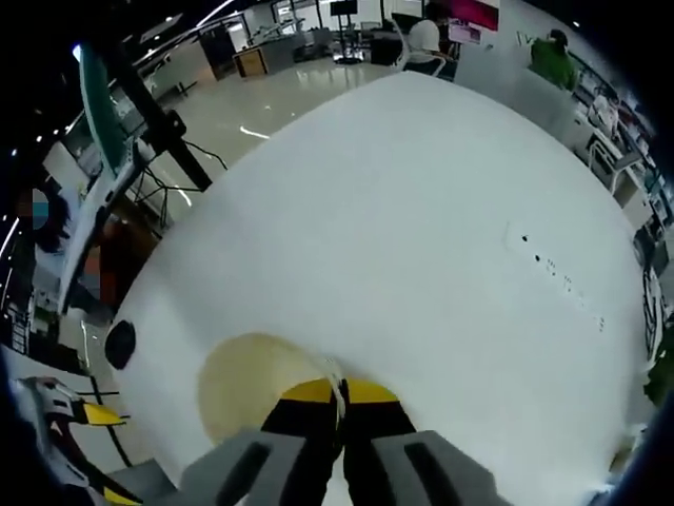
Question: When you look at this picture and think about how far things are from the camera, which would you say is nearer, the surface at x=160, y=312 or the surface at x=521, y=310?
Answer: the surface at x=521, y=310

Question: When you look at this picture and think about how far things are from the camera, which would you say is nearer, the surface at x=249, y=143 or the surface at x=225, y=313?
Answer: the surface at x=225, y=313

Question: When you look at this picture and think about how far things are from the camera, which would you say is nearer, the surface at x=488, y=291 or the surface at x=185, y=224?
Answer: the surface at x=488, y=291

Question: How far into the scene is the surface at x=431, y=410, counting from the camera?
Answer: 6.6 in

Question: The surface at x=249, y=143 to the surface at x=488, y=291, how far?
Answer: 70.6 in

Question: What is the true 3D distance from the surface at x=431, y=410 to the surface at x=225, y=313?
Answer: 9.6 in

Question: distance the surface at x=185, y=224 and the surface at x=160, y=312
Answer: 6.0 in

